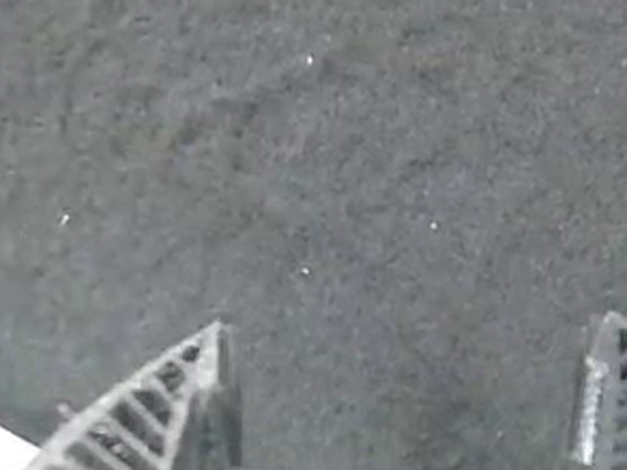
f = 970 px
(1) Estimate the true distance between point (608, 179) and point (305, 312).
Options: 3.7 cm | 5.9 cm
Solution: 5.9 cm
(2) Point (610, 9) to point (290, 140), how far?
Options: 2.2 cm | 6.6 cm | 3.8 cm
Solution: 6.6 cm
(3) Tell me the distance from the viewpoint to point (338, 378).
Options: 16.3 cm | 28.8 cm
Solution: 16.3 cm
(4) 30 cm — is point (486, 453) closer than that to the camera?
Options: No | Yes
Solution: Yes
